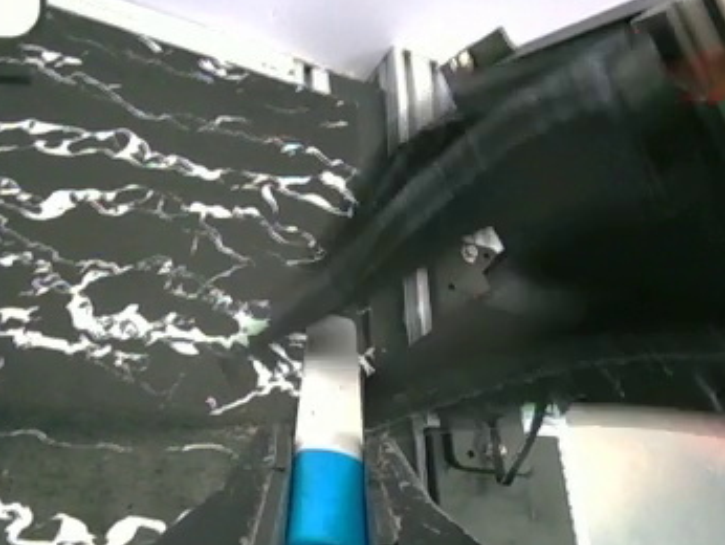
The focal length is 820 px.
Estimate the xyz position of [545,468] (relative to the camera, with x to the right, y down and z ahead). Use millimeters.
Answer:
(140, 150, 617)

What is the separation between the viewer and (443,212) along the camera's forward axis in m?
0.162

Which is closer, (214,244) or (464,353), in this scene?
(464,353)

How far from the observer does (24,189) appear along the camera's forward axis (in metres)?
0.531

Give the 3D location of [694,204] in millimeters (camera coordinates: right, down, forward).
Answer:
(55, -11, 137)

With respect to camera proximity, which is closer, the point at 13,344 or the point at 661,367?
the point at 661,367

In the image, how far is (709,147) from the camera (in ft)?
0.425

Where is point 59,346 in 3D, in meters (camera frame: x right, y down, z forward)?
(-0.184, 0.045, 0.488)

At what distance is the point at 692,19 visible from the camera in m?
0.130

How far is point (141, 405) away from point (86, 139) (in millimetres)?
200

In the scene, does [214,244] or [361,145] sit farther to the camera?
[361,145]

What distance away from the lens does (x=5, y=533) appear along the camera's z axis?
0.419 meters

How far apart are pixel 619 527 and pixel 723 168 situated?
557 millimetres

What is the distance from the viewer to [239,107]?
66.0 centimetres

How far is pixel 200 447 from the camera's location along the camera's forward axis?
19.56 inches

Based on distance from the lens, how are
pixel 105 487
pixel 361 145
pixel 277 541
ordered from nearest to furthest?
pixel 277 541
pixel 105 487
pixel 361 145

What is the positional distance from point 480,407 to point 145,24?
565mm

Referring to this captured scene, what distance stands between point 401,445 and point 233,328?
0.468 feet

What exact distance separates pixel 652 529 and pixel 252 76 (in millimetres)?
488

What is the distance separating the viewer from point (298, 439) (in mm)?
145

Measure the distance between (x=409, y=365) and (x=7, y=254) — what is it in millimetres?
393

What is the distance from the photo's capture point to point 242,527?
9.5 centimetres

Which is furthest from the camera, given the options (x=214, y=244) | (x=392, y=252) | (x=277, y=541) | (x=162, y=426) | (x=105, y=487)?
(x=214, y=244)
